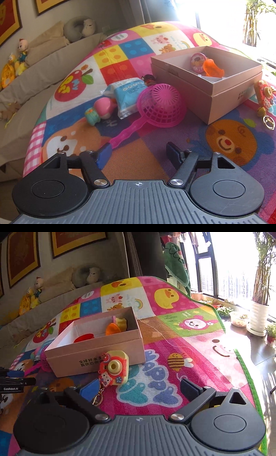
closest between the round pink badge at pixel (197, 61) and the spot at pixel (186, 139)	The spot at pixel (186, 139).
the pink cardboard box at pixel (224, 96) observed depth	15.4 cm.
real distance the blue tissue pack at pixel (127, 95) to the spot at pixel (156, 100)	5.7 cm.
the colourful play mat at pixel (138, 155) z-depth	16.9 cm.
